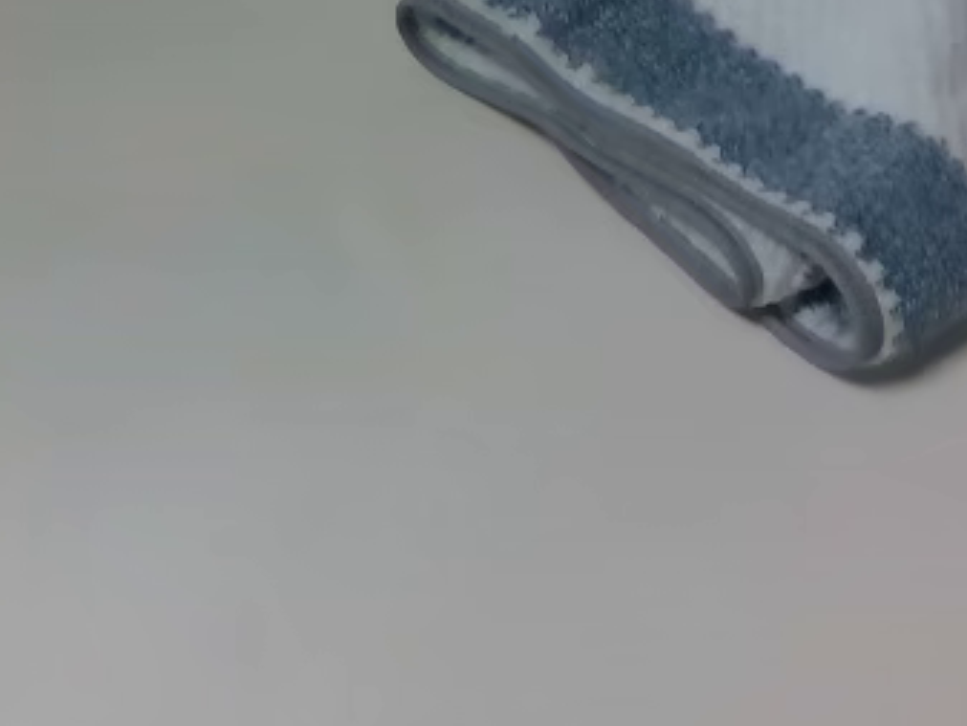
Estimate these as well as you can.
To keep the thin grey stitched hem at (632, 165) in view, which half of the photo should you cover, the right or left? left
Would turning the camera to the right make the thin grey stitched hem drift toward the edge of the frame? no
